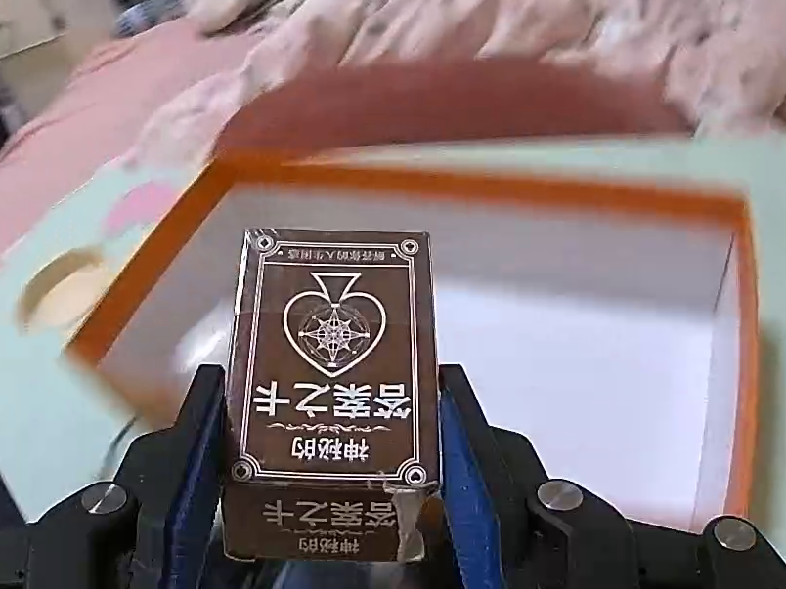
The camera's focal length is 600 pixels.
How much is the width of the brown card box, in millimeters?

40

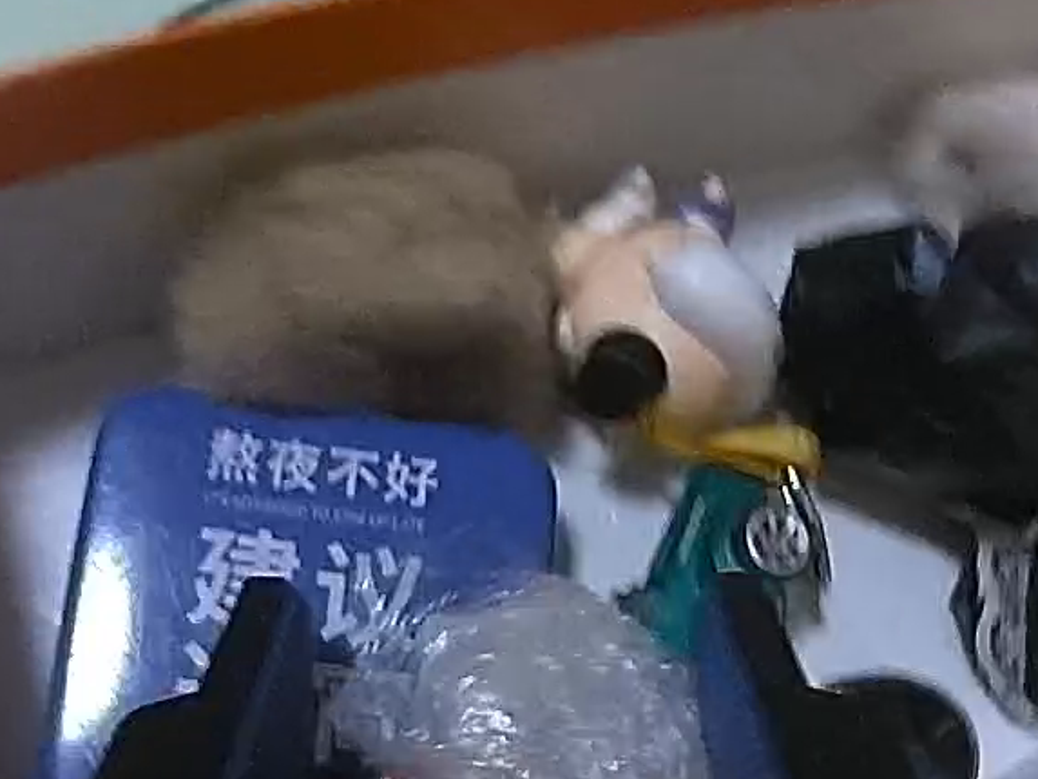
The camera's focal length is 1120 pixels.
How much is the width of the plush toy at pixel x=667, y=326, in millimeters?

30

